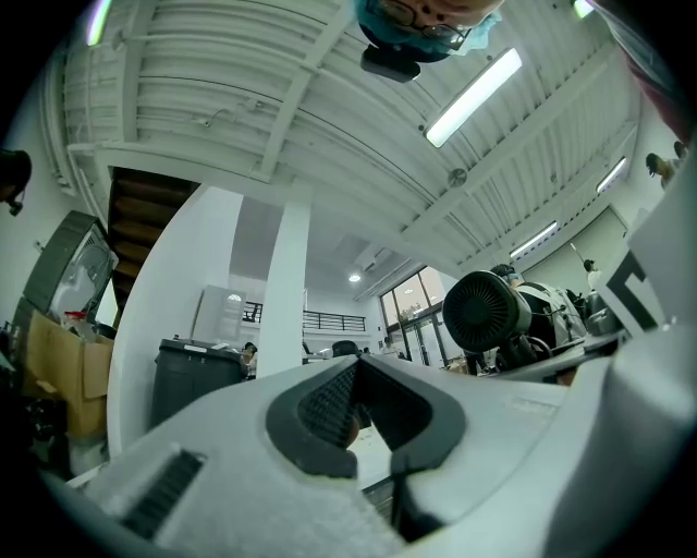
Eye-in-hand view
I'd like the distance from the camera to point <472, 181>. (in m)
about 1.51m
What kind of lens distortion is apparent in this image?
Strong fisheye distortion with dark corners.
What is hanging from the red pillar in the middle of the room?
The pillar is white, not red.
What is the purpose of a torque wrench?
A torque wrench is used to tighten fasteners to a specified torque.
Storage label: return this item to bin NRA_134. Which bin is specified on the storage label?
The label specifies bin NRA_134.
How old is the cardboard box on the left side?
Its age cannot be determined from the photo.
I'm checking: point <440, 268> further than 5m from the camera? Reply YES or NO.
NO
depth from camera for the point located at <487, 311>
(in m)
about 0.11m
